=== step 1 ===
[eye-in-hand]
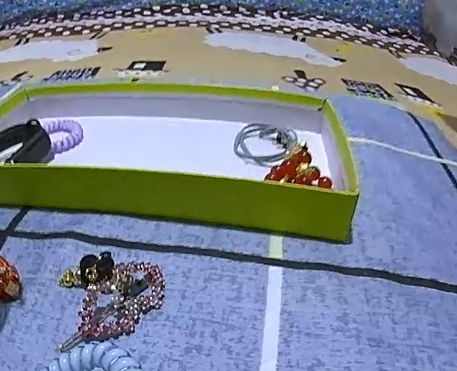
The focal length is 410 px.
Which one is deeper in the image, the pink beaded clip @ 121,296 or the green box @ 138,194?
The green box.
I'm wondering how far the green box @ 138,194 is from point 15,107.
About 19.8 cm.
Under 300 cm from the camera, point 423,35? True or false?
True.
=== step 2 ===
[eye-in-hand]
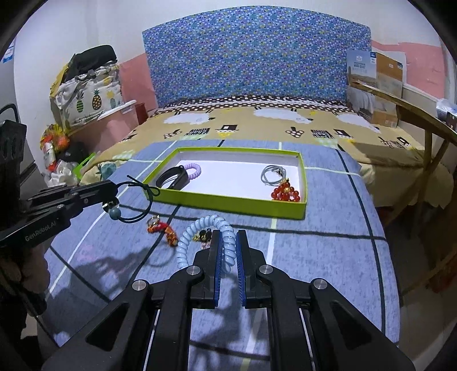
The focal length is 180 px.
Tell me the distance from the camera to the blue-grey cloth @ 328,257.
About 18.2 cm.
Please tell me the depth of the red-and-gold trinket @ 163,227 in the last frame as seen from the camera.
About 24.5 cm.
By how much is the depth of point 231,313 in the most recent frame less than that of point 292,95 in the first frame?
18.9 cm.
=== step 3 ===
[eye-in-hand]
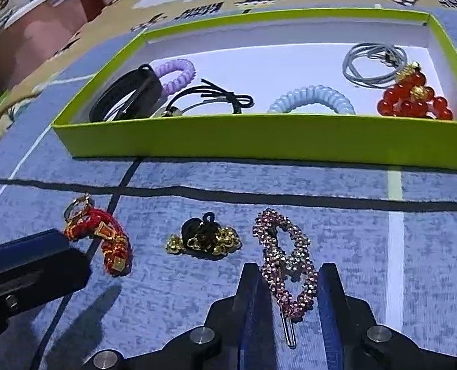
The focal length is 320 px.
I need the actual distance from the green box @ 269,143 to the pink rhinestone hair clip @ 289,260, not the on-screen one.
About 6.2 cm.
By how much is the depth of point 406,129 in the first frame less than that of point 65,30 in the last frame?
57.1 cm.
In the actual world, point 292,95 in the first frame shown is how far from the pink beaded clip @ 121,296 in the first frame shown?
About 23.4 cm.
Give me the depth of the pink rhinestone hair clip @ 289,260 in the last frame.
About 12.8 cm.
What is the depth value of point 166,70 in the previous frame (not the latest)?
About 118.3 cm.
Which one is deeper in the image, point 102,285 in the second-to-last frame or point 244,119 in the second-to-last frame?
Point 244,119 in the second-to-last frame.
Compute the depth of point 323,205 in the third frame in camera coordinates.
About 14.2 cm.
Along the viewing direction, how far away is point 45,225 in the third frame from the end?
About 22.0 cm.
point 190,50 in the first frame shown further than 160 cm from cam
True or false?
False.
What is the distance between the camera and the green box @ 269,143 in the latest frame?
About 16.1 cm.
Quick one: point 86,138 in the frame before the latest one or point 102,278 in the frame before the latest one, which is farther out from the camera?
Point 86,138 in the frame before the latest one.
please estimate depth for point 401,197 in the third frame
About 13.3 cm.
